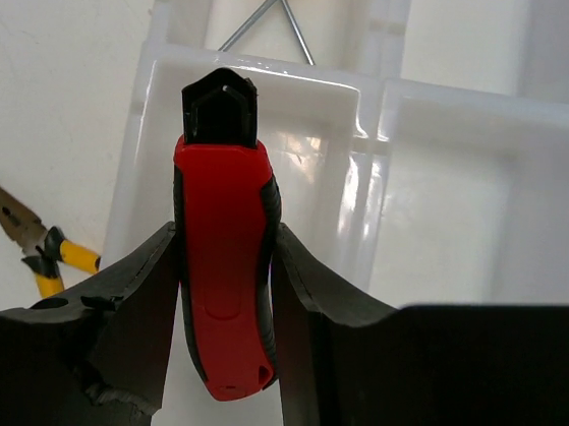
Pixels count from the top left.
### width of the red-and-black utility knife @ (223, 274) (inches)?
1.2 in.

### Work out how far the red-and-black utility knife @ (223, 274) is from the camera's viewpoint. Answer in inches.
4.9 in.

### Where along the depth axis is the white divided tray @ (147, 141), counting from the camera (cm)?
20.2 cm.

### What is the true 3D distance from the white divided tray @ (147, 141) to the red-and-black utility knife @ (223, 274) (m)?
0.101 m.

